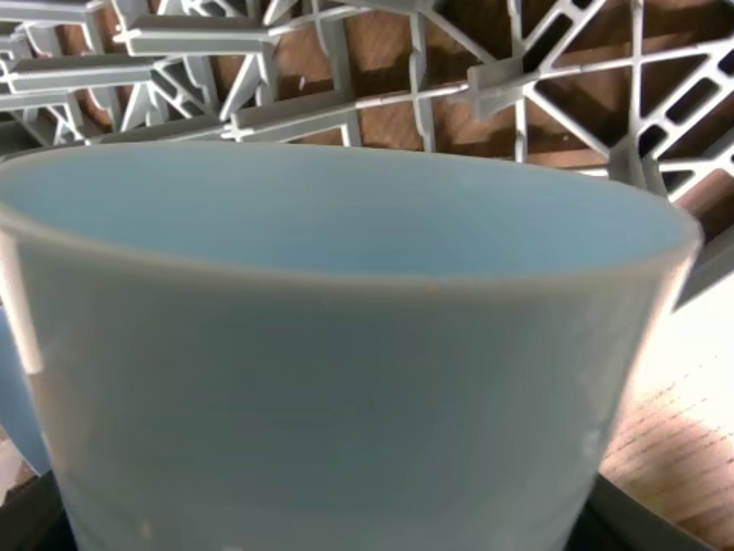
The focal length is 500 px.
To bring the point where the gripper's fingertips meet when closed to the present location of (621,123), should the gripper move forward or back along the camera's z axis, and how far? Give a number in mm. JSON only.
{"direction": "forward", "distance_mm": 89}

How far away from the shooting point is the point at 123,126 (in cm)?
27.6

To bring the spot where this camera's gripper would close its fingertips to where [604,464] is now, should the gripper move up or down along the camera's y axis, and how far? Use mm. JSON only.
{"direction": "down", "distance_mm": 59}

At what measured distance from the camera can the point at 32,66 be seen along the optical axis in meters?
0.20

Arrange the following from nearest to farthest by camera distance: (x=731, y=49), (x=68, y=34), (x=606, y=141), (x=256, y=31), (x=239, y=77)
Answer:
1. (x=731, y=49)
2. (x=606, y=141)
3. (x=256, y=31)
4. (x=239, y=77)
5. (x=68, y=34)

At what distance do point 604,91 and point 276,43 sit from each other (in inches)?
5.64

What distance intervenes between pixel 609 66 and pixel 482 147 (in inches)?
2.16

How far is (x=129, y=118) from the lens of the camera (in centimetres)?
27.1

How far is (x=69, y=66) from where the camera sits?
20.9cm

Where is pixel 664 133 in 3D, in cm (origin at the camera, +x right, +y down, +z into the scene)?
(10.2, -4.9, 17.9)

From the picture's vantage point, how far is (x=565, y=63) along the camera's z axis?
0.18 m

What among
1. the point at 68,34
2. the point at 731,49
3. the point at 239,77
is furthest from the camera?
the point at 68,34

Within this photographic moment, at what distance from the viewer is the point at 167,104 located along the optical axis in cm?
26.3

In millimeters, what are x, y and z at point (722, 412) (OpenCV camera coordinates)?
(149, 58, 221)

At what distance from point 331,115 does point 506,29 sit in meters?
0.07

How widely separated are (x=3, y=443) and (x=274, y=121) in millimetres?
540

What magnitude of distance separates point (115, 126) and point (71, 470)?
0.27m

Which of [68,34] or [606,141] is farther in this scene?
[68,34]

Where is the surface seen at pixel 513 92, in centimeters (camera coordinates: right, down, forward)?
(5.2, -6.6, 18.3)

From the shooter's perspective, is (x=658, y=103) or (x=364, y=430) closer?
(x=364, y=430)

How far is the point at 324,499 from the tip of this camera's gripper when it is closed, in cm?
4.9

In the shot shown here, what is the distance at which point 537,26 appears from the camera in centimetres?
17.9

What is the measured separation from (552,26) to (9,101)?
27.2 centimetres

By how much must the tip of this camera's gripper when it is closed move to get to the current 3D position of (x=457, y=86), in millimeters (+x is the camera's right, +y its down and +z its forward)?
(44, -110, 106)

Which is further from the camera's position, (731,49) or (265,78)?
(265,78)

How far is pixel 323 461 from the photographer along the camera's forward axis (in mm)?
46

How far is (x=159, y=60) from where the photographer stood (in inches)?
9.77
